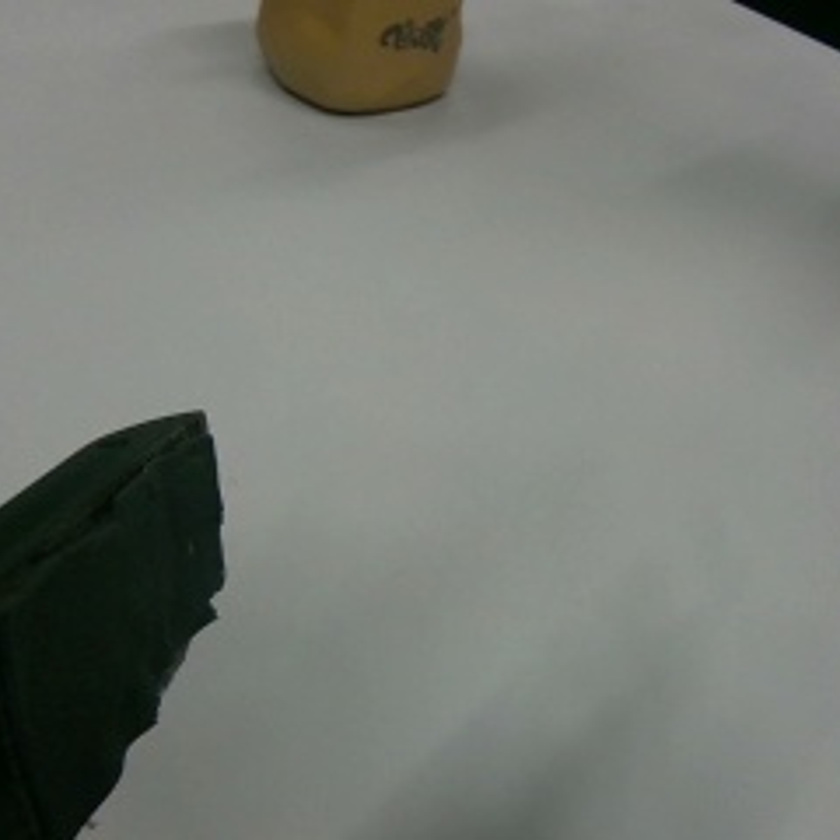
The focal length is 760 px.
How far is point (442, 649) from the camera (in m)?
0.162
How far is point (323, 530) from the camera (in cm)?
17.5
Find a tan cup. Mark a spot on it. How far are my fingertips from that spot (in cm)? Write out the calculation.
Where the fingertips would meet: pixel (575, 471), depth ~ 11.4 cm
Tan cup: pixel (358, 54), depth ~ 29.1 cm
Ahead = object depth - fingertip depth = 29.1 - 11.4 = 17.7 cm
Right of the fingertips ~ -6.8 cm
Down from the fingertips ~ -14.9 cm
Straight-line distance = sqrt(ahead**2 + right**2 + down**2) = sqrt(17.7**2 + (-6.8)**2 + (-14.9)**2) = 24.1 cm
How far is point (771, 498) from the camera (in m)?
0.213
